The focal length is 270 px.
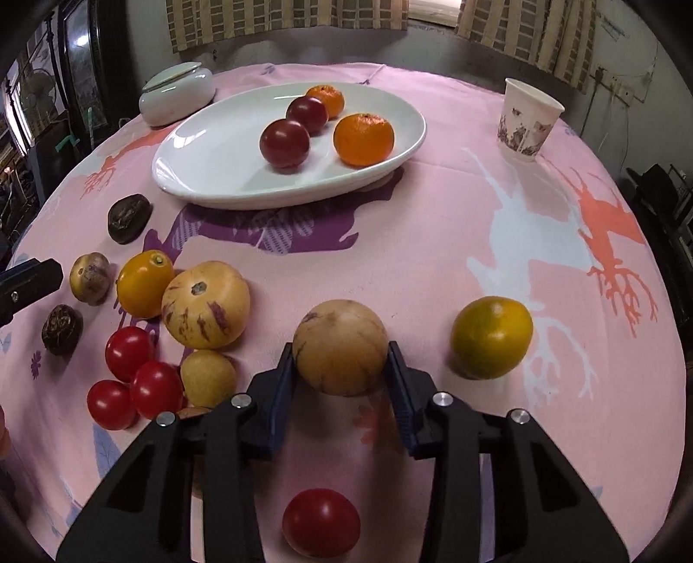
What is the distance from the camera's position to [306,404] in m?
0.112

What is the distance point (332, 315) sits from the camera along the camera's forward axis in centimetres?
10.4

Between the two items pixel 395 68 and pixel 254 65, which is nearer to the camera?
pixel 395 68

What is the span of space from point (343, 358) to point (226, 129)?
284mm

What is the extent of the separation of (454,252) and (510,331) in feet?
0.244

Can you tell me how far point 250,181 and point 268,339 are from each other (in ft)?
0.426

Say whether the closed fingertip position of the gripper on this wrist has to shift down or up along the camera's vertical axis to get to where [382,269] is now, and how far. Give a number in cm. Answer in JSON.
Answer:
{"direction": "up", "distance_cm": 4.4}

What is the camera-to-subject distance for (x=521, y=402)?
0.106m

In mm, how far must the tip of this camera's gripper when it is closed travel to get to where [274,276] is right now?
60

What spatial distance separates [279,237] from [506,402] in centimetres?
16.3

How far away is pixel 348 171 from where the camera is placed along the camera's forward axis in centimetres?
19.2

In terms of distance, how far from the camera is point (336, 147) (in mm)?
186

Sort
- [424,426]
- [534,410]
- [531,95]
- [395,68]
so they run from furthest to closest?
[395,68], [531,95], [534,410], [424,426]

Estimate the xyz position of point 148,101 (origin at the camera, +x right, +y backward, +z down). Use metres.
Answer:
(-0.303, -0.257, -0.282)

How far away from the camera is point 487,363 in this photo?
0.098 metres

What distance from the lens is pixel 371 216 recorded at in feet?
0.570

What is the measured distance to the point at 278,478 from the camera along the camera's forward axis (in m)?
0.093

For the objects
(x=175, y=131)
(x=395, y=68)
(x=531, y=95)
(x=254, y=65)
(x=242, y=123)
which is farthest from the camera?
(x=254, y=65)

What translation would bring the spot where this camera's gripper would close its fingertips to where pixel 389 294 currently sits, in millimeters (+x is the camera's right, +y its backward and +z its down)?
(24, -13, -30)

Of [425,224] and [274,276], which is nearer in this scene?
[274,276]

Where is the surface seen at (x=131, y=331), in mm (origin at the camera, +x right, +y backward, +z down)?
(-113, -107, 26)

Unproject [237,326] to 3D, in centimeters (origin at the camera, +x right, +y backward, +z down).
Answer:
(-4.8, -11.2, 2.0)

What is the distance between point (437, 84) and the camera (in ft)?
1.111

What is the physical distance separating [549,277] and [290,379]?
17.5 cm

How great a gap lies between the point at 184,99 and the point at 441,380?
18.43 inches

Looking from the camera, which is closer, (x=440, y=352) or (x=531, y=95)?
(x=440, y=352)

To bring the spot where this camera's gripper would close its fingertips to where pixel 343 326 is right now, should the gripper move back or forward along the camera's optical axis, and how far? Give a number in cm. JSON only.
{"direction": "back", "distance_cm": 2.8}
